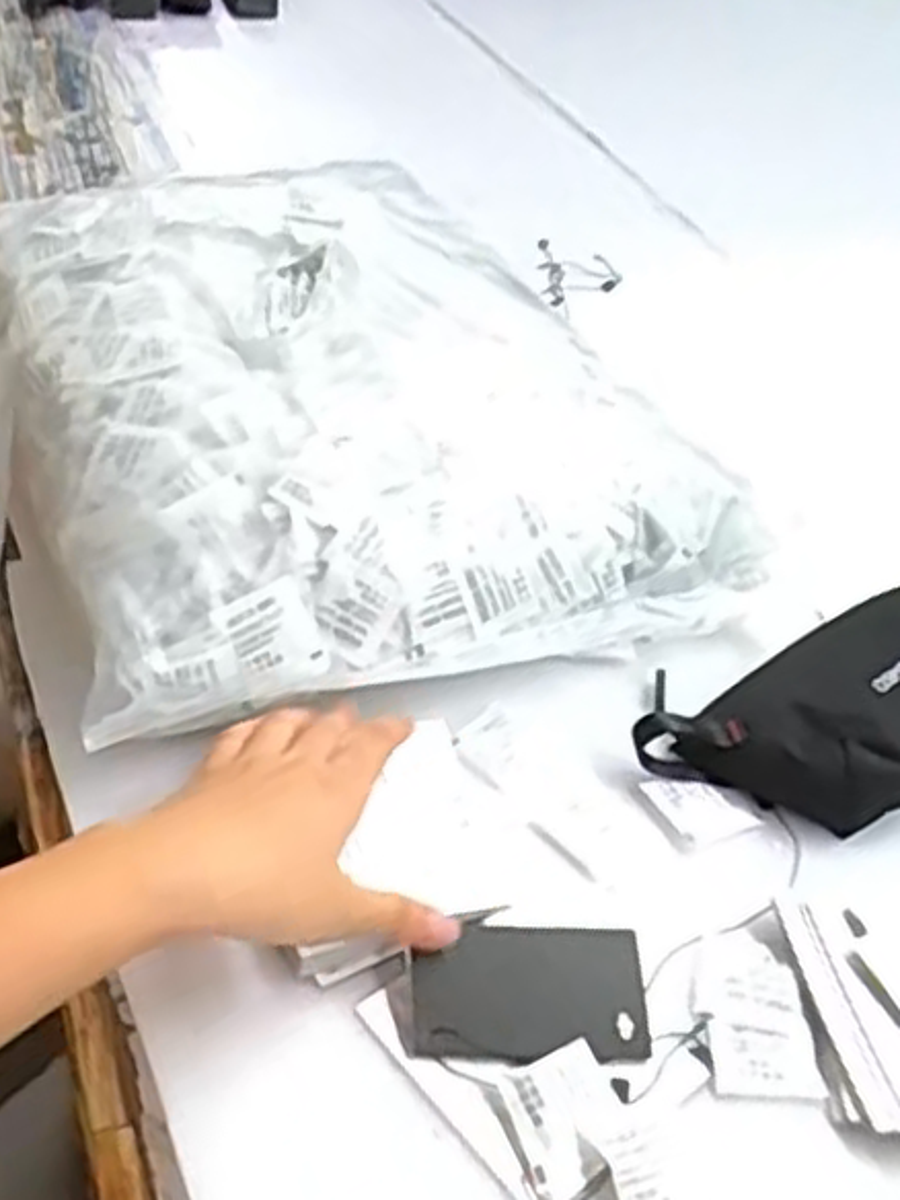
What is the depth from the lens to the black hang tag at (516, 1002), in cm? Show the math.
Edges: (410, 994), (645, 994)
True span across the view ≈ 9.0 cm
Apparent span = 645 - 410 = 235 px
Focal length ≈ 1280 px
Depth = focal length * true span / apparent span = 1280 * 9.0 / 235 = 49.0 cm
